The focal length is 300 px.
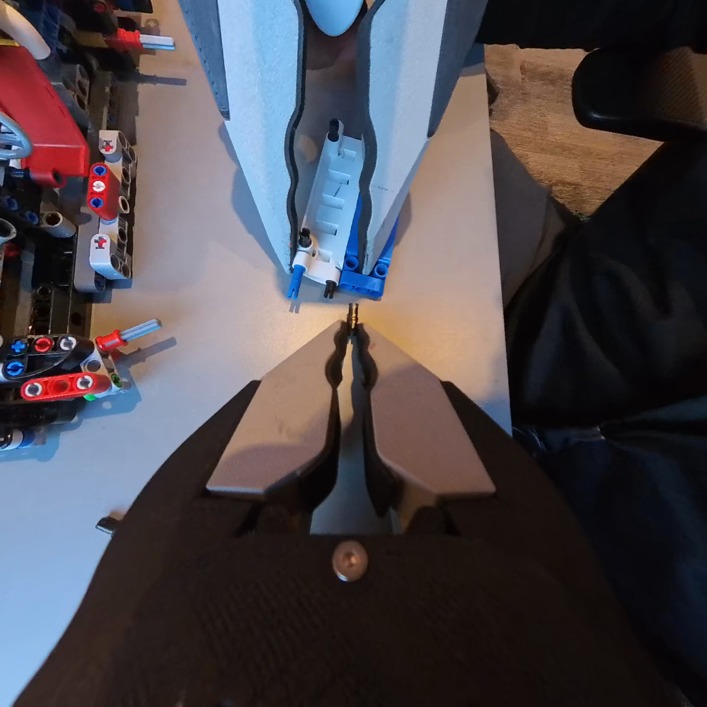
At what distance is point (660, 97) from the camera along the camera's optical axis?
9.54 inches

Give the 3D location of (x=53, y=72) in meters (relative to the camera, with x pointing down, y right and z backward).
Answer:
(-0.128, -0.137, -0.135)

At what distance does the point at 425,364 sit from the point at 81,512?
0.166 metres

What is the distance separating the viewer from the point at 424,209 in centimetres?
17.6

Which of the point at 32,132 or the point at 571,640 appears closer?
the point at 571,640

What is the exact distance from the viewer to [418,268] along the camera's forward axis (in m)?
0.168

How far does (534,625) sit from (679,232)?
21.4cm

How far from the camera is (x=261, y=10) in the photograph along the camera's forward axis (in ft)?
0.299

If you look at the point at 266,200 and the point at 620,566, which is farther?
the point at 620,566

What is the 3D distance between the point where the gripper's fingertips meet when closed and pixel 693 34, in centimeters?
33.6

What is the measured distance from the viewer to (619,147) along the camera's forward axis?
3.791 feet

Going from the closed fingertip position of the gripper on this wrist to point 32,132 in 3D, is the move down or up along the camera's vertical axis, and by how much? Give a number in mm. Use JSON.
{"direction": "up", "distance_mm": 77}

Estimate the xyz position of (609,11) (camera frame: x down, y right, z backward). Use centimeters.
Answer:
(-23.5, 17.6, -20.4)

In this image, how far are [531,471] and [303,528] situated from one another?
0.102m

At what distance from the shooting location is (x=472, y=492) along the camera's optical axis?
0.064 m

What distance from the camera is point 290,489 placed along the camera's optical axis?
0.066m

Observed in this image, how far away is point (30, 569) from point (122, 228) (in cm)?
14.6

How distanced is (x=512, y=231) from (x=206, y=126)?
22.9cm

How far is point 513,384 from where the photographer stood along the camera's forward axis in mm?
211

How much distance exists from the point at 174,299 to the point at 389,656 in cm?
15.5

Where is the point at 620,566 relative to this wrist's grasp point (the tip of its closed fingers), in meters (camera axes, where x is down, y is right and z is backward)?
(0.133, 0.148, -0.012)

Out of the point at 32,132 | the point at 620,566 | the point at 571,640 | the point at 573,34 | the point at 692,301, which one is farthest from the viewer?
the point at 573,34

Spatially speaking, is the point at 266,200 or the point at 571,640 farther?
the point at 266,200

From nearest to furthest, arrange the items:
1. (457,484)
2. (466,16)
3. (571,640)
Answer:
(571,640), (457,484), (466,16)

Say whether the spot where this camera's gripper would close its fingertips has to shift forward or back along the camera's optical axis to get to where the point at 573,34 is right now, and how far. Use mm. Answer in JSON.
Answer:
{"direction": "forward", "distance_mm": 66}

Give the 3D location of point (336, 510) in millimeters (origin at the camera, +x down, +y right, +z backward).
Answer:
(73, -8, -138)

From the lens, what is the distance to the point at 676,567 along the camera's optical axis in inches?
5.67
